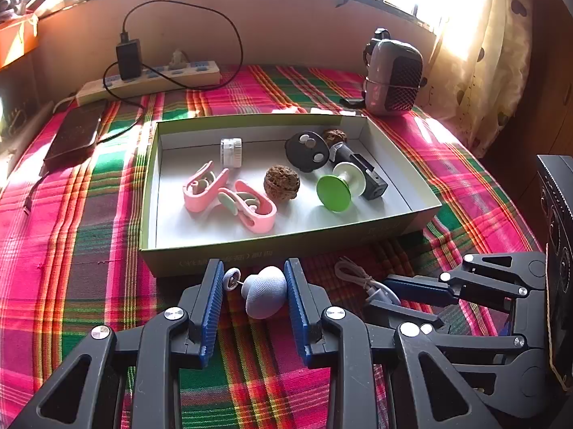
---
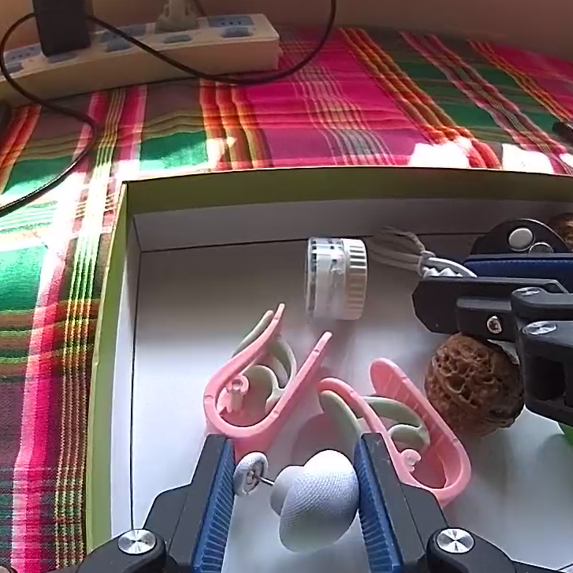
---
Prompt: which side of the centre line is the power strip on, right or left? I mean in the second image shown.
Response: Left

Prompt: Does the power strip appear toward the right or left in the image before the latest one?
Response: Left

